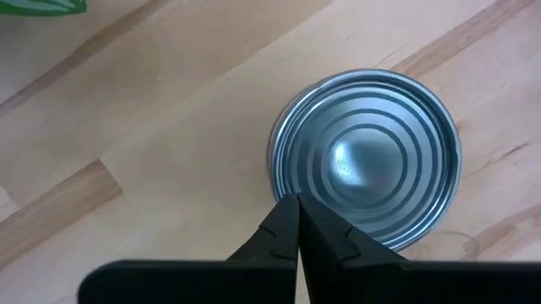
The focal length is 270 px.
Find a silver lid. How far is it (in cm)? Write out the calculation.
Position in the image: (365, 146)
Edges: (282, 112), (456, 187)
Size in pixels = √((456 − 282)² + (187 − 112)²) = 189 px
Real size ≈ 8.5 cm
Distance = focal length × real size / size in pixels = 270 × 8.5 / 189 = 12.1 cm
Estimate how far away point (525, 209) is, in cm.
15.6
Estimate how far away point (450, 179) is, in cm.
12.2
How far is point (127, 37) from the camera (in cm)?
13.7
